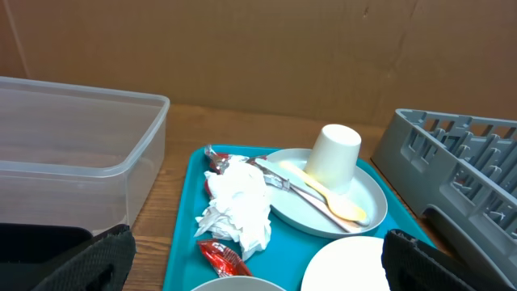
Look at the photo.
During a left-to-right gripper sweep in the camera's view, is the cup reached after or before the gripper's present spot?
after

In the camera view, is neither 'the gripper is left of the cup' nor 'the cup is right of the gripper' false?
yes

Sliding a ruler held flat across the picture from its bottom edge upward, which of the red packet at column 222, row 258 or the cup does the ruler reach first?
the red packet

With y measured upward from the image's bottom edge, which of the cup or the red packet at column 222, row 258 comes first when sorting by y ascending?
the red packet

